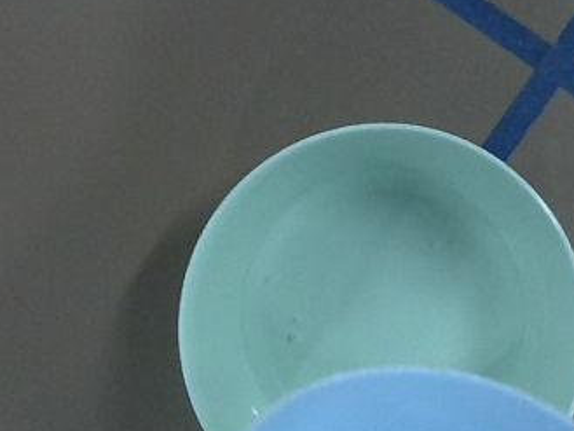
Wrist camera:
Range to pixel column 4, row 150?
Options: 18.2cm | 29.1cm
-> 29.1cm
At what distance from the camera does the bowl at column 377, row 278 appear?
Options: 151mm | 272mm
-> 272mm
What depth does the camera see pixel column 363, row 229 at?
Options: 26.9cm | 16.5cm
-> 26.9cm
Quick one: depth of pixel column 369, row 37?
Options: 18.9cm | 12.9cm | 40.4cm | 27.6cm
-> 27.6cm
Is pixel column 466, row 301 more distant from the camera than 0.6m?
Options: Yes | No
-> No
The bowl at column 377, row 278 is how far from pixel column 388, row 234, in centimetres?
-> 1.5cm
